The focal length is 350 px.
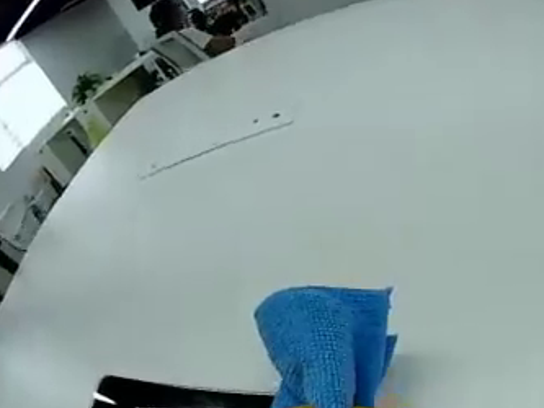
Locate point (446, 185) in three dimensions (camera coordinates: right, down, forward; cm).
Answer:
(13.2, -1.8, 23.9)

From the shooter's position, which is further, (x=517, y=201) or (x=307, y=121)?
(x=307, y=121)

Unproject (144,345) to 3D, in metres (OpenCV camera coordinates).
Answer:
(-0.115, 0.119, 0.269)

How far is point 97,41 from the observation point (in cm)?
452.8

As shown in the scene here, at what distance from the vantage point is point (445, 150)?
0.871ft

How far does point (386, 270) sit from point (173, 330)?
178 millimetres

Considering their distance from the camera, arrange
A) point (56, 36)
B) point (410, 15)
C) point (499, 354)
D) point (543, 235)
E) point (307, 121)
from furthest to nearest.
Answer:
point (56, 36) → point (410, 15) → point (307, 121) → point (543, 235) → point (499, 354)

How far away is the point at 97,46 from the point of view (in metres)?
4.546

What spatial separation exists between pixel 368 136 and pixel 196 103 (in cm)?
45.4

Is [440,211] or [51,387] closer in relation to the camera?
[440,211]

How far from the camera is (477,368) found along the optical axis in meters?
0.141

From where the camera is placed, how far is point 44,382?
1.013 ft

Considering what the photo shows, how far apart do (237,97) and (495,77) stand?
1.347 ft

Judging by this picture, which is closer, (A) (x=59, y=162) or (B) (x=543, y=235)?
(B) (x=543, y=235)

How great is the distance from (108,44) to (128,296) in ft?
18.665

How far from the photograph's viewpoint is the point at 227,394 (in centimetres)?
19.4

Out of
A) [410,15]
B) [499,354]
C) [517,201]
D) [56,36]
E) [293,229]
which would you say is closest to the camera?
[499,354]

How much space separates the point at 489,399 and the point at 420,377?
1.60 inches

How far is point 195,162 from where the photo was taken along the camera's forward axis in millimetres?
471

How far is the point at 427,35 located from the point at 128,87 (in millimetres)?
3966

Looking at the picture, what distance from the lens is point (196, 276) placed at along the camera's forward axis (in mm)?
299

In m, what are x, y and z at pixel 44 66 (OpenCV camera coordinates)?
(-3.398, -2.168, 4.009)

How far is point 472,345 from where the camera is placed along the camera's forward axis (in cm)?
15.1
